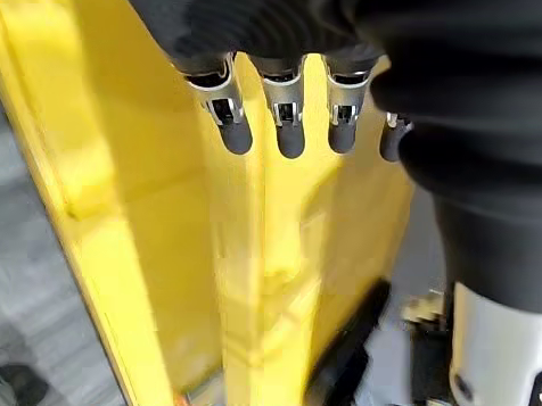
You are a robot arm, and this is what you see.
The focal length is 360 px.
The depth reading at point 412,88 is 6 cm.
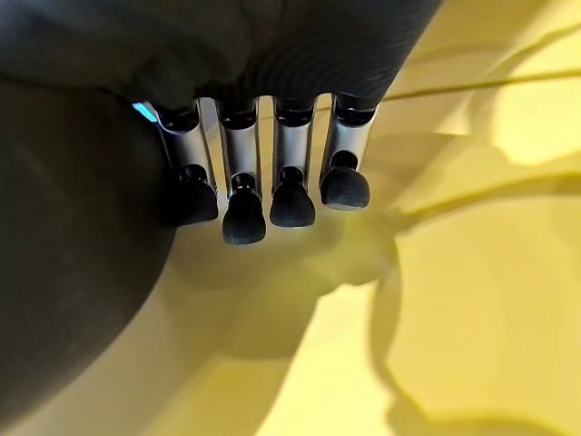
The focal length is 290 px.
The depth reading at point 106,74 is 5 cm.
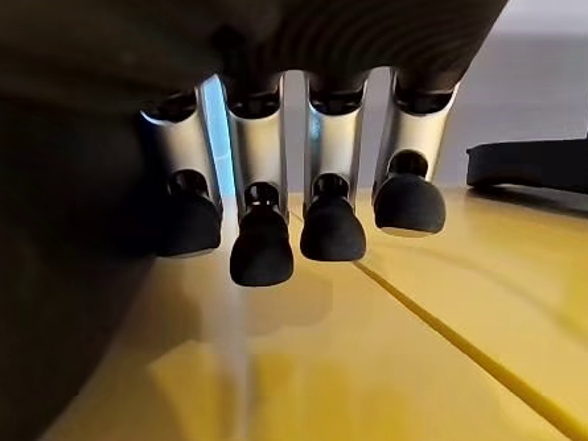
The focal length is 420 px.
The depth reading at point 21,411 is 9 cm.
